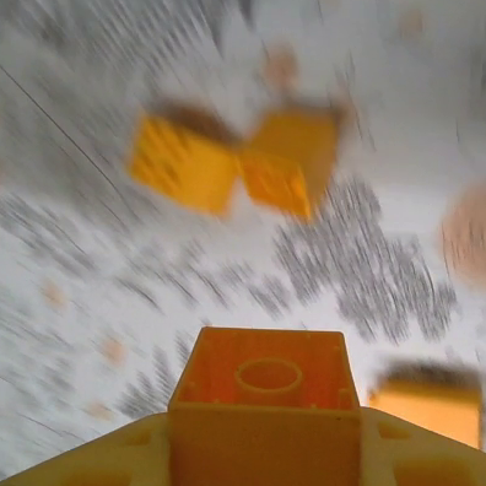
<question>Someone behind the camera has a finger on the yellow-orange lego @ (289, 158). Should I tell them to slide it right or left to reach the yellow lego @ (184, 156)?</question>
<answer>Left</answer>
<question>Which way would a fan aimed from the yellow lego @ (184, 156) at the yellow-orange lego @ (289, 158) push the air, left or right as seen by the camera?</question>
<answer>Right</answer>
